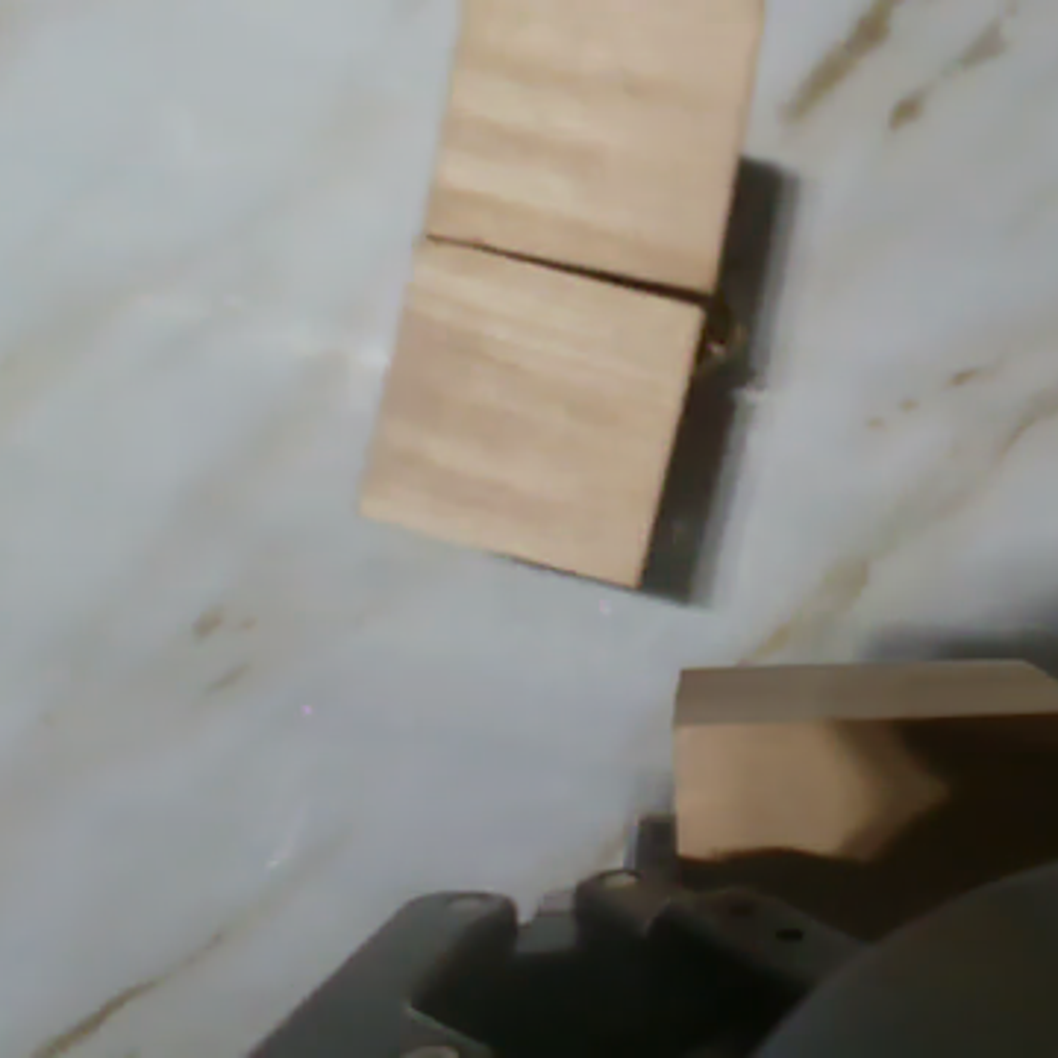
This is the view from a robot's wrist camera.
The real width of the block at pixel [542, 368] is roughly 5.9 centimeters.
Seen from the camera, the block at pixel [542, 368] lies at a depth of 27.1 centimeters.
